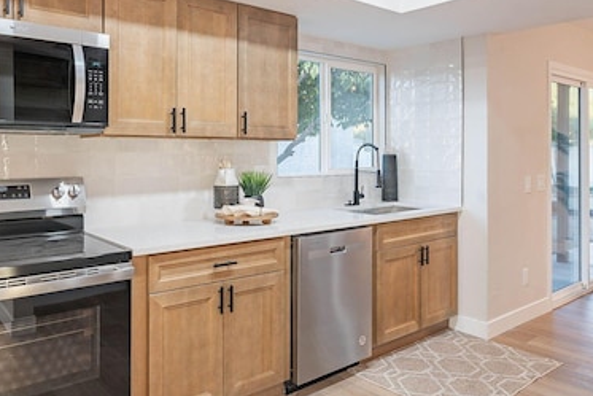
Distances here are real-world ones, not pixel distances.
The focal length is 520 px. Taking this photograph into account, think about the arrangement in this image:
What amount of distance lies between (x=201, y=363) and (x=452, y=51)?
114 inches

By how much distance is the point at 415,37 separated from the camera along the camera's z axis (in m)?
3.85

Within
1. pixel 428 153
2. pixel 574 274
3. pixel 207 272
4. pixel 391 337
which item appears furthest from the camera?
pixel 574 274

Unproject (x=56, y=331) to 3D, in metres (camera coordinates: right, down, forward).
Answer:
(-0.92, 0.51, 1.96)

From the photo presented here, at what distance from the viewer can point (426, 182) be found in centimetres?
417

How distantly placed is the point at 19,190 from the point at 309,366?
177cm

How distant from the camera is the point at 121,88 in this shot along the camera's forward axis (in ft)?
7.83

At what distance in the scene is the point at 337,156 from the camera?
405 centimetres

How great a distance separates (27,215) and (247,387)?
4.48 ft

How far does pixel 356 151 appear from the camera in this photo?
421cm

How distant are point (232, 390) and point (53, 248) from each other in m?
1.12

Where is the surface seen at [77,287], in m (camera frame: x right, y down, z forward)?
(-0.85, 0.34, 1.97)

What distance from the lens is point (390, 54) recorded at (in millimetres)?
4343

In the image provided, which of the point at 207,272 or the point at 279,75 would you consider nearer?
the point at 207,272

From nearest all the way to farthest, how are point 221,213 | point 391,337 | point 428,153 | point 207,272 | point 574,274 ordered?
1. point 207,272
2. point 221,213
3. point 391,337
4. point 428,153
5. point 574,274

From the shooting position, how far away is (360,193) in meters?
4.09

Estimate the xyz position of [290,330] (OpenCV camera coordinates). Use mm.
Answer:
(-44, 706, 2882)

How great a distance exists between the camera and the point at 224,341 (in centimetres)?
255

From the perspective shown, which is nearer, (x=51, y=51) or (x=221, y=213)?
(x=51, y=51)

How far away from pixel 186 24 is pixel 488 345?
2937mm

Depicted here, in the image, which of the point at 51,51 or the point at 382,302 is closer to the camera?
the point at 51,51

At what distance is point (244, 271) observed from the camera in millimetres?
2604

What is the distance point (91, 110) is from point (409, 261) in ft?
7.56
